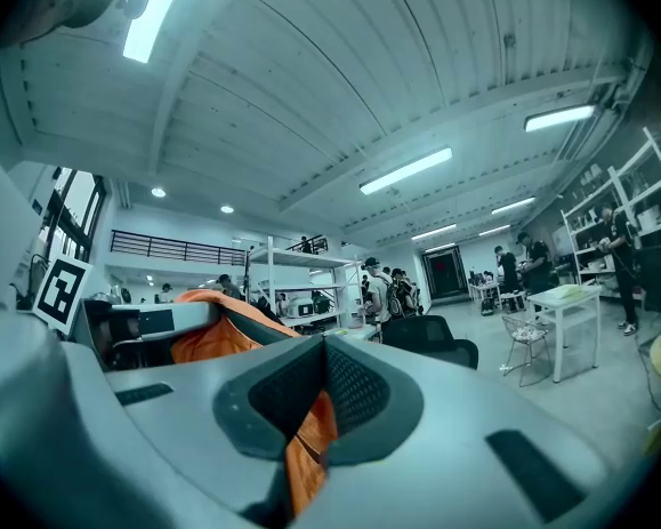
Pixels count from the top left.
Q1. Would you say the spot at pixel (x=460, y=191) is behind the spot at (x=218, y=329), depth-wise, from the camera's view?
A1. yep

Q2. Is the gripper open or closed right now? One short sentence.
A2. The gripper is closed or nearly closed.

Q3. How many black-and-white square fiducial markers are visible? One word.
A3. One

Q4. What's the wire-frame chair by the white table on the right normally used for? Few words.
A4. Sitting on

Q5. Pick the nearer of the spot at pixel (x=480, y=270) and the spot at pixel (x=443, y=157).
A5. spot at pixel (x=443, y=157)

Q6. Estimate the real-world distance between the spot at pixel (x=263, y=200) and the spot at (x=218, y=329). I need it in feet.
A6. 10.0

